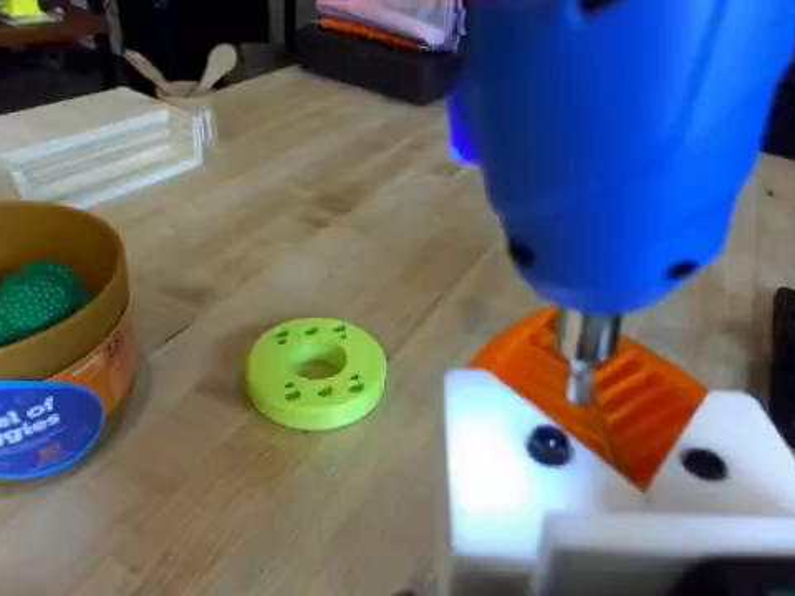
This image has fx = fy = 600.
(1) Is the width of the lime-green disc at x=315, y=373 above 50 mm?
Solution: Yes.
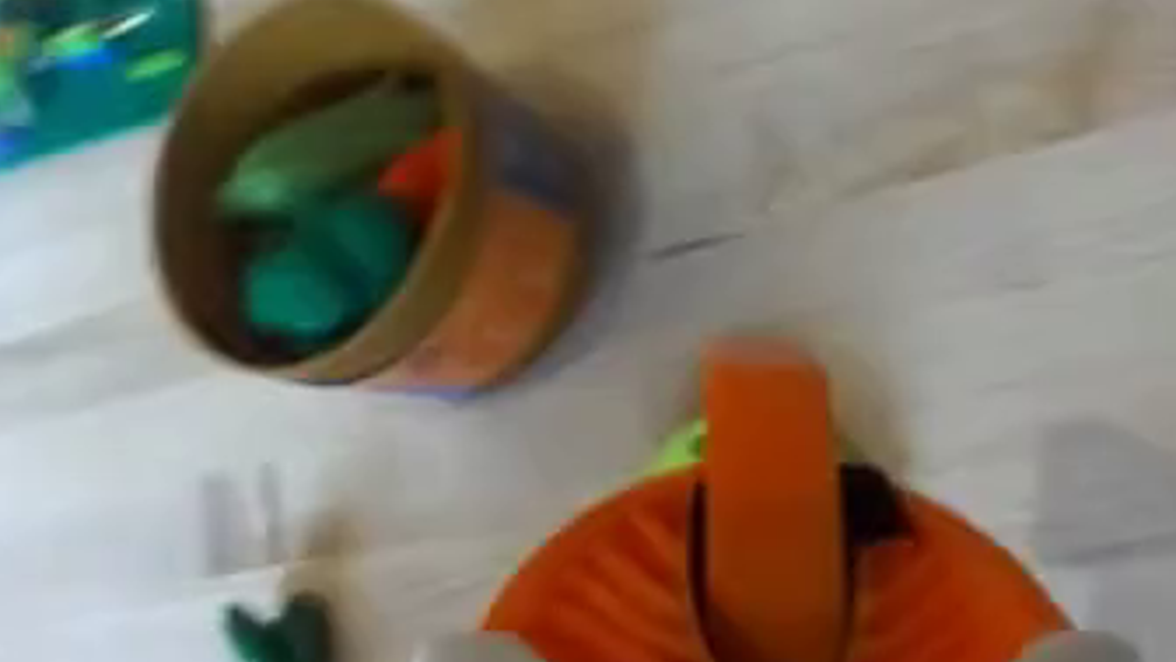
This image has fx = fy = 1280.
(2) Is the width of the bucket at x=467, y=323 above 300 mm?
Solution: No.
